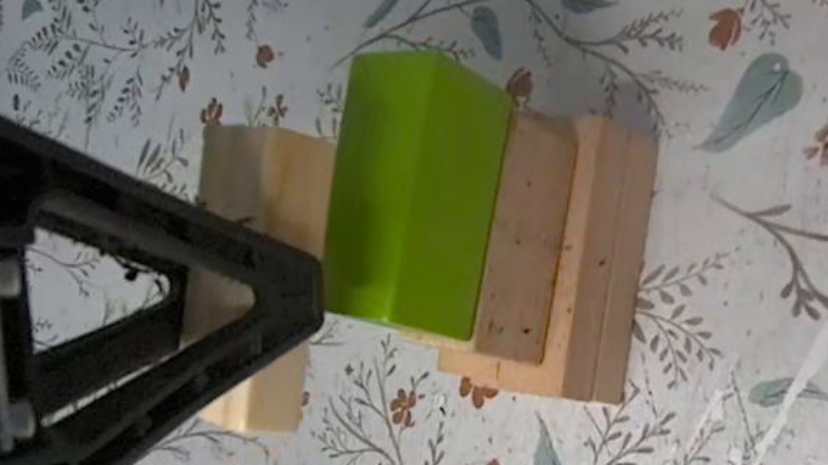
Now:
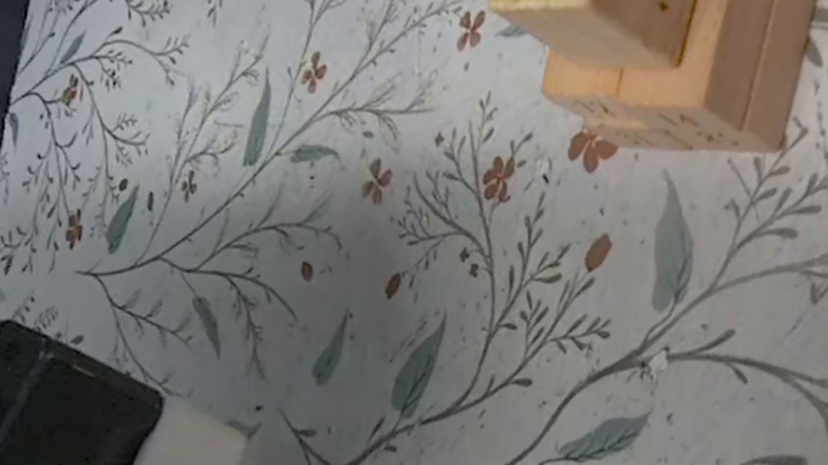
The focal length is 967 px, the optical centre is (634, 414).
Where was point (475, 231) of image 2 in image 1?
[387, 449]
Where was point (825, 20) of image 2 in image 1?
[645, 308]
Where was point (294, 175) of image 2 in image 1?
hidden
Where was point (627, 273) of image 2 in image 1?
out of view
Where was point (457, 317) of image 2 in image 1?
out of view
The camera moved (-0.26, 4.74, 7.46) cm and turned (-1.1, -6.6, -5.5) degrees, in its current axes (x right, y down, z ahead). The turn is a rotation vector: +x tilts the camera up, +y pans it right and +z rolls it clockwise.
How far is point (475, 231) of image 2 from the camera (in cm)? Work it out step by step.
Match in image 1: (387, 449)
Lens distortion: small, but non-square pixels can throw off triangulation
Depth by eye ≈ 27.7 cm
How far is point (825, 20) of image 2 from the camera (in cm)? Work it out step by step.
Match in image 1: (645, 308)
Lens distortion: small, but non-square pixels can throw off triangulation
Depth by eye ≈ 21.2 cm
